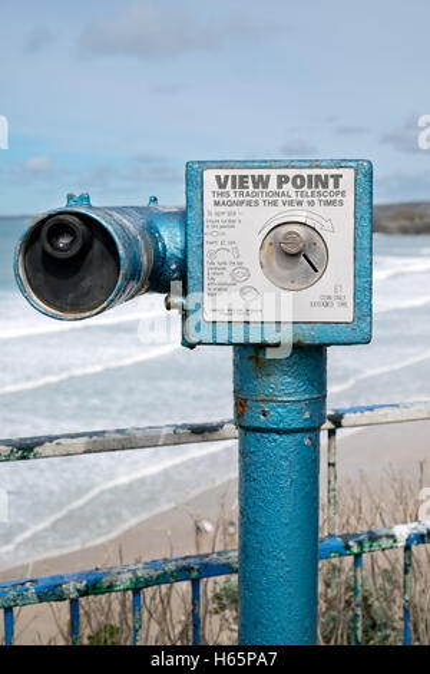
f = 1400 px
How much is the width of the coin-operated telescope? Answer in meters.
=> about 0.36 m
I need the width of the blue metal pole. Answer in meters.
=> about 0.09 m
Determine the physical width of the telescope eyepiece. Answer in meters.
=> about 0.05 m
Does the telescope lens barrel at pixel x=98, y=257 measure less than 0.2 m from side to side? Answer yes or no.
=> yes
